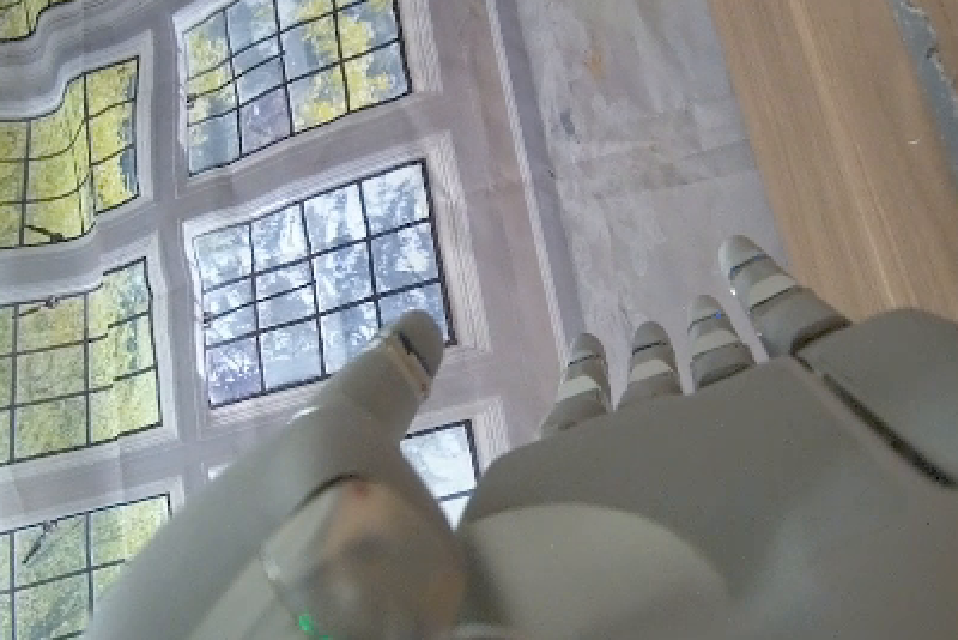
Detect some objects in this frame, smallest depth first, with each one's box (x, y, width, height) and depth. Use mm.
printed window backdrop: [400, 422, 79, 103], 470 mm
printed window backdrop: [192, 163, 258, 242], 521 mm

